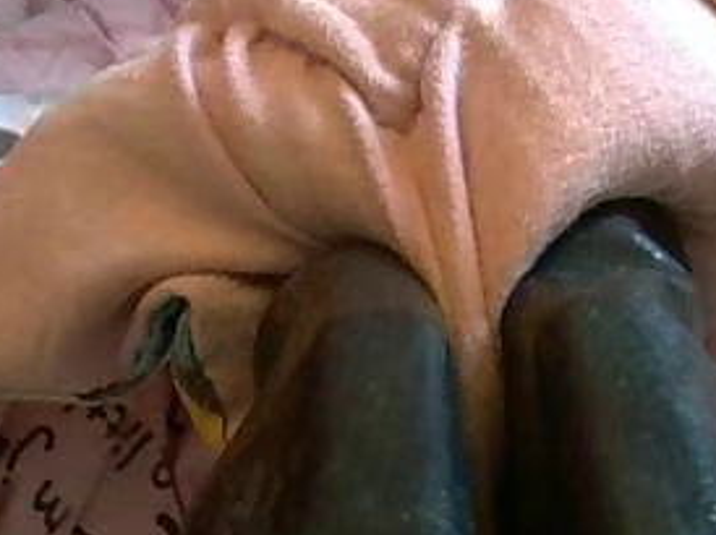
Depth of the spot at pixel column 147, row 210 from the viewer?

10.4 cm

how much farther is the spot at pixel column 361, row 19 compared to the spot at pixel column 453, row 361

3.0 cm

The pink blanket at column 469, row 92 and the spot at pixel column 361, row 19: distance?

1.5 cm

Depth estimate for the spot at pixel column 612, row 3, please.

9.6 cm

Compute the norm of the vector from the spot at pixel column 442, row 58 to the spot at pixel column 531, row 22.

0.9 cm

